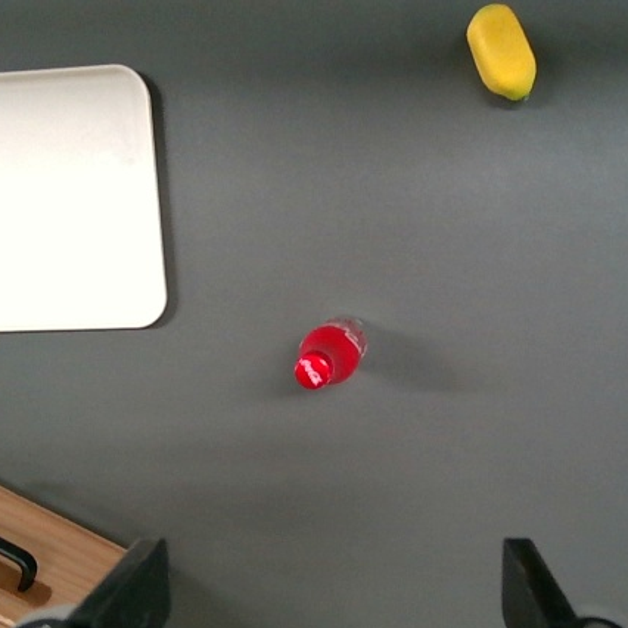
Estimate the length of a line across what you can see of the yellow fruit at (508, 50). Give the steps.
True span ≈ 4.9 cm
Endpoints: (475, 65), (528, 43)
Apparent span = sqrt((528 - 475)^2 + (65 - 43)^2) = 57 px
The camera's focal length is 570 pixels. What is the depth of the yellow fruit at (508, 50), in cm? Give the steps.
Depth = focal length * true span / apparent span = 570 * 4.9 / 57 = 49.0 cm
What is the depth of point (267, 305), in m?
0.610
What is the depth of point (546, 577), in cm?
11.6
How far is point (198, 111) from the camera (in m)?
0.585
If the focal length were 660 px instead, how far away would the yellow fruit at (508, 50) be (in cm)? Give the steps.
Depth = focal length * true span / apparent span = 660 * 4.9 / 57 = 56.7 cm
